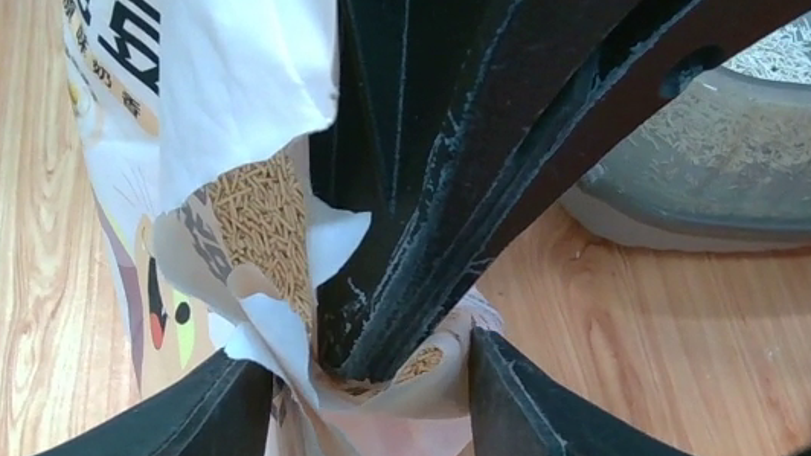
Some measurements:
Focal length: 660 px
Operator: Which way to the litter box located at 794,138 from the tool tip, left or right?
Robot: right
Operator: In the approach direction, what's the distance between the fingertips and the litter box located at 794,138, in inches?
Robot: 4.8
